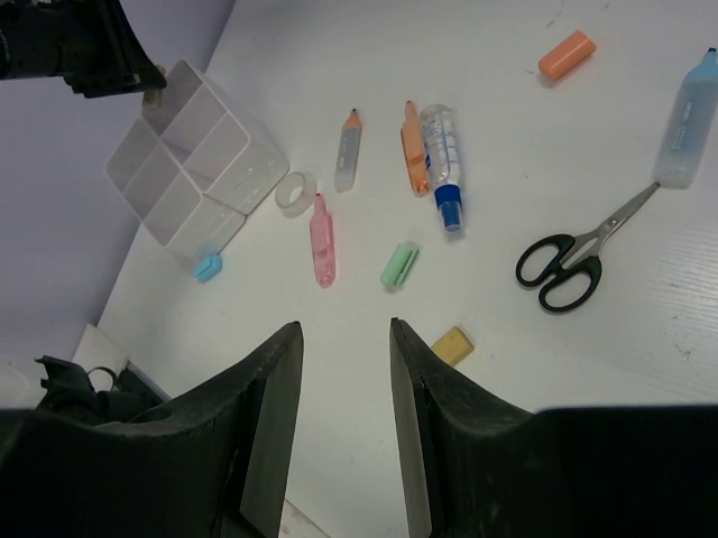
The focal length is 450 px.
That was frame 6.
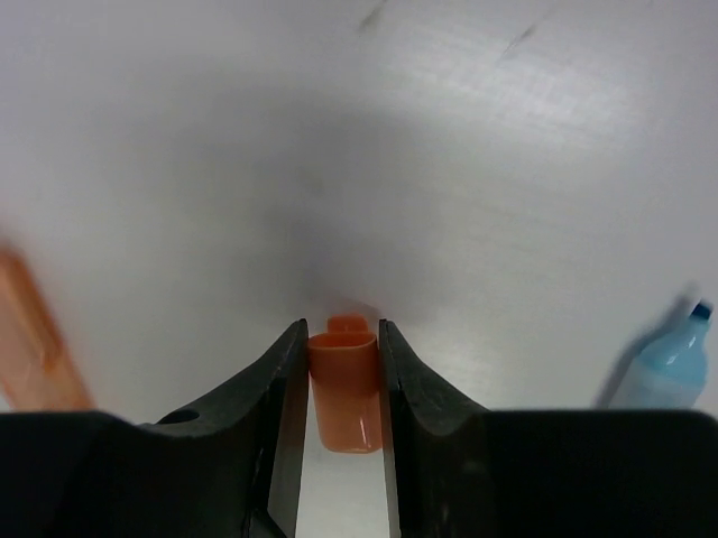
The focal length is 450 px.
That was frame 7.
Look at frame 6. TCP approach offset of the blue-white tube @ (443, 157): 9.9 inches
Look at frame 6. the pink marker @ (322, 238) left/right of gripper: left
